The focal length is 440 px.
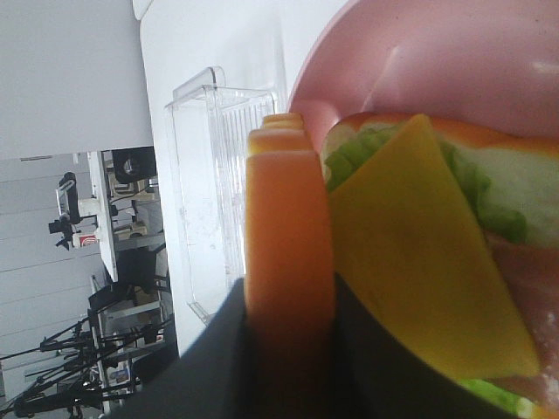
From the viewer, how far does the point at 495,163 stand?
128 mm

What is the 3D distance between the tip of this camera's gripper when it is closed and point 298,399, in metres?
0.033

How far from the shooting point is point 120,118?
2.337 ft

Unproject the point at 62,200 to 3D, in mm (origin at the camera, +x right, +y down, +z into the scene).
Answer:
(-1162, 40, 2354)

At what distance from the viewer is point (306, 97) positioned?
0.214m

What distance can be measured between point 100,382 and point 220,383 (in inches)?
148.30

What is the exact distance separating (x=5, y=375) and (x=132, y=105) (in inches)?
189.79

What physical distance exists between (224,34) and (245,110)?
0.269 feet

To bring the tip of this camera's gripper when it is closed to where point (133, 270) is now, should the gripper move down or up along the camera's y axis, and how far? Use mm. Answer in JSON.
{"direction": "down", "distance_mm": 476}

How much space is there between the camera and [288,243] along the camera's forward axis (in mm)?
91

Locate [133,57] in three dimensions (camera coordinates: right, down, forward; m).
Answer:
(-0.238, -0.221, 0.714)

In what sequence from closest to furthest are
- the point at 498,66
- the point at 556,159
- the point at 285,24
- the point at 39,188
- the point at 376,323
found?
the point at 376,323 → the point at 556,159 → the point at 498,66 → the point at 285,24 → the point at 39,188

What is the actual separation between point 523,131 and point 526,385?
7.5cm

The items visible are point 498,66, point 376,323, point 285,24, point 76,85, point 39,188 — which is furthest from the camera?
point 39,188

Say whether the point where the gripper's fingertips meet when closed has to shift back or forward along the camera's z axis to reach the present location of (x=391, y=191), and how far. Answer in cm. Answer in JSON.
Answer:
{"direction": "forward", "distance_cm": 3.5}

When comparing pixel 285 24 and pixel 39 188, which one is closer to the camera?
pixel 285 24

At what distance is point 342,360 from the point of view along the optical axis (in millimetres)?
79

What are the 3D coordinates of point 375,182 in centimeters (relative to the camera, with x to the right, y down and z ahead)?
(3.5, -0.4, 16.1)

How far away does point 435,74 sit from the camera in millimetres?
165

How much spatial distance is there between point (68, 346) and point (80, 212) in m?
2.811

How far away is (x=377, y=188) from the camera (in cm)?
16.1

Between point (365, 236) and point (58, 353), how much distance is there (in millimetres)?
5346

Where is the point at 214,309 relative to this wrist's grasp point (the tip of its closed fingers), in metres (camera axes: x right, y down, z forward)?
(-0.058, 0.073, 0.268)

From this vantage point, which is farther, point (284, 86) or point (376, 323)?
point (284, 86)

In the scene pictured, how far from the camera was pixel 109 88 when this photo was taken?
701mm

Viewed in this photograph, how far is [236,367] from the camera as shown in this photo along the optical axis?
0.076 metres

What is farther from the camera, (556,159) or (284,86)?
(284,86)
